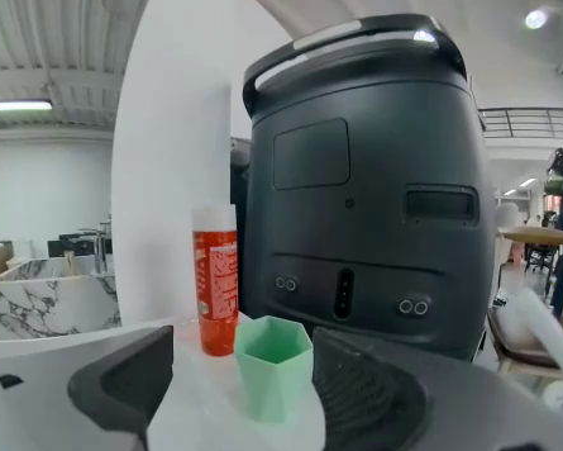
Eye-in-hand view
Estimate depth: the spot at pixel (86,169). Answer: 88.7 in
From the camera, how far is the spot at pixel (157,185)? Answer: 11.5 in
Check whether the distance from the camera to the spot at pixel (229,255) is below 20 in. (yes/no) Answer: yes
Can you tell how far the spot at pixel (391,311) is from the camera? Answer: 11.5 in
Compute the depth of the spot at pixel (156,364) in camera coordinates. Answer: 2.3 in
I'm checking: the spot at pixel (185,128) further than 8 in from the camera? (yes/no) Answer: yes
